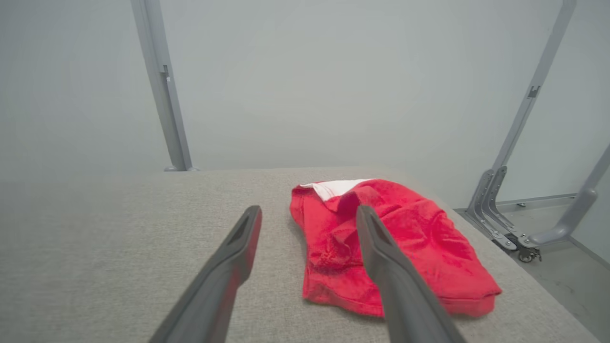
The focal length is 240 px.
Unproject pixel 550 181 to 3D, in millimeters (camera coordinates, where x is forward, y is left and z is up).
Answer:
(865, -943, 37)

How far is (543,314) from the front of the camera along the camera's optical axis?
0.603ft

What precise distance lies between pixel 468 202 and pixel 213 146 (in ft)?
3.046

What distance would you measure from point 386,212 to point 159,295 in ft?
0.674

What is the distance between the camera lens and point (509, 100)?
27.46 inches

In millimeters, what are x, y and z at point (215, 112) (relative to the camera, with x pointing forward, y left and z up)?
(615, 234, 206)

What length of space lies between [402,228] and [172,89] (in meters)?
0.620

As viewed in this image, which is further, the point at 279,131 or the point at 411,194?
the point at 279,131

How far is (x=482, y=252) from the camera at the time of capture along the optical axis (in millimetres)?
249

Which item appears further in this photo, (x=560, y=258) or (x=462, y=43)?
(x=560, y=258)

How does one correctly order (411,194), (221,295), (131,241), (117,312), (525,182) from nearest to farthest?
(221,295), (117,312), (131,241), (411,194), (525,182)

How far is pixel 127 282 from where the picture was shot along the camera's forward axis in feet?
0.608

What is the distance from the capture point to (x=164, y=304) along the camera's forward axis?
6.81 inches

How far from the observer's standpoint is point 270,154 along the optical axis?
0.693 metres

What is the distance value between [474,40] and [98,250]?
2.857 feet

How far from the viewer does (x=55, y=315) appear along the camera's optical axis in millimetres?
158

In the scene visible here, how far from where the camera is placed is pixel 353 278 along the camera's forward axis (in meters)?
0.185

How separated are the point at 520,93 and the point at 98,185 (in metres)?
1.057

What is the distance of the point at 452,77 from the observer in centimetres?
64.3

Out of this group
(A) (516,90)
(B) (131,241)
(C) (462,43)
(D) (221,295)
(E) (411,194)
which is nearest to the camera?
(D) (221,295)

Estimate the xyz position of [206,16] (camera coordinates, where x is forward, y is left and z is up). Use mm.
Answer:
(509, 217, 386)

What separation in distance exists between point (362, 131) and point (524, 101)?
517 millimetres

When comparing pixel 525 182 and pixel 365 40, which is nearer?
pixel 365 40
